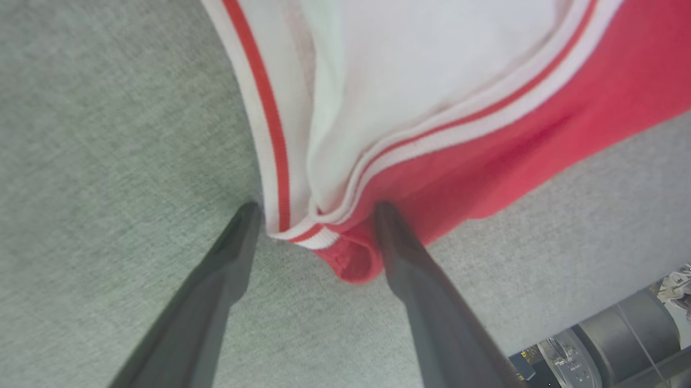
Taking point [94, 34] as the reference, point [134, 256] is farther away by 28 mm.
The camera sees point [456, 25] at a depth of 74 mm.
Comparing point [182, 65] and point [78, 285], the more distant object is point [78, 285].
Point [581, 181] is at a depth of 109 mm.
